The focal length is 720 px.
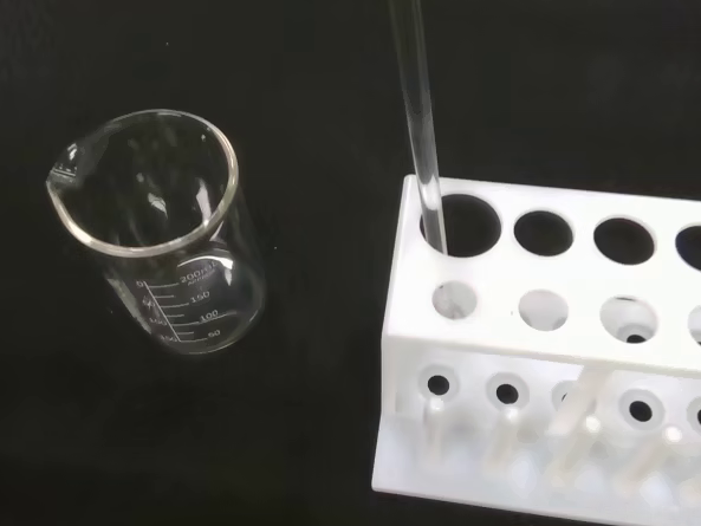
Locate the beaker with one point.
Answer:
(160, 229)

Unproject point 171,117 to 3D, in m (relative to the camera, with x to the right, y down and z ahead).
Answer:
(-0.071, -0.058, 0.289)

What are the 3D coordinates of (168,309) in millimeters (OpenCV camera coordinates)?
(-74, 19, 295)

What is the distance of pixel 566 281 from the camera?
25.3 centimetres

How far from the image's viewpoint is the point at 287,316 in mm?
348

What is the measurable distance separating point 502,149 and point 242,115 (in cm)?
14.8

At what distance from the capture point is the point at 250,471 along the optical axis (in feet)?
1.022

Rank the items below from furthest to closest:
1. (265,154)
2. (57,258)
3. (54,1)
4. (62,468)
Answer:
(54,1) → (265,154) → (57,258) → (62,468)

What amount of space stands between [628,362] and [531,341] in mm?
31

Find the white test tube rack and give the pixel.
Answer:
(550,367)

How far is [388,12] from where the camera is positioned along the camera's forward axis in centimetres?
45.4

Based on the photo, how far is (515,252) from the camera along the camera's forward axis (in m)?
0.260

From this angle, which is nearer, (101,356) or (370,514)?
(370,514)

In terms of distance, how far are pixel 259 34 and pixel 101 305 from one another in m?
0.198

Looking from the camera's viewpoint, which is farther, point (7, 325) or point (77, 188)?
point (7, 325)

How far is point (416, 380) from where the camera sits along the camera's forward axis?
12.44 inches

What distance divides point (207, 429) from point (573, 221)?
0.179 m

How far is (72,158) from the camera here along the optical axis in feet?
0.943

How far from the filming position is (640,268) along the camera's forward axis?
254 millimetres
